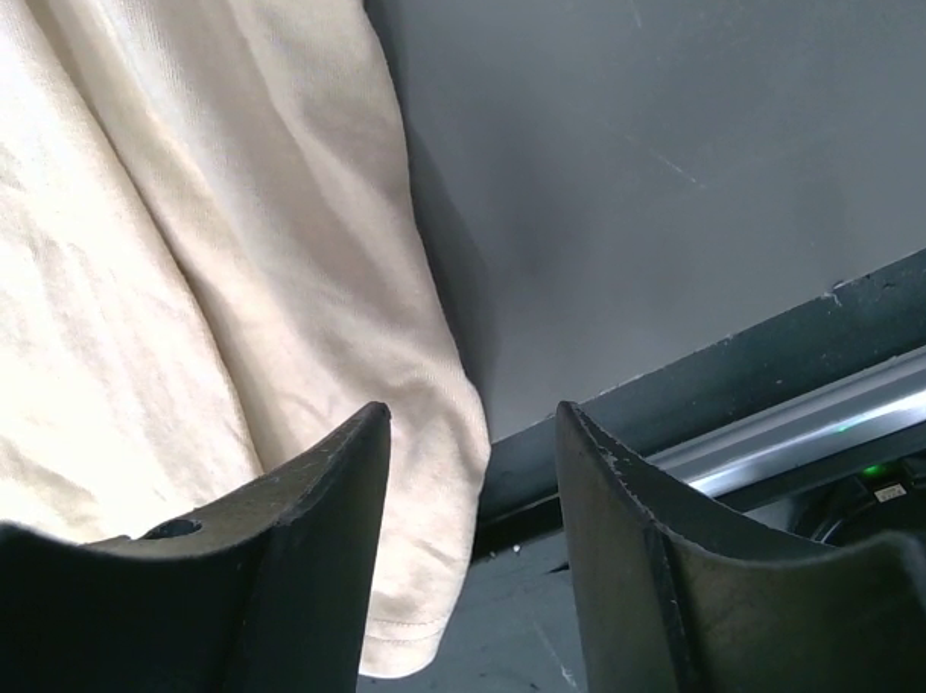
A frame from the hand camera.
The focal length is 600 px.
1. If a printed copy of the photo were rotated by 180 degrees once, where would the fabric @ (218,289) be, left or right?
right
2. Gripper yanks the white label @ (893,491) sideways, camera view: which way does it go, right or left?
left
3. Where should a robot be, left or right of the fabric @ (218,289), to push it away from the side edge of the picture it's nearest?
left
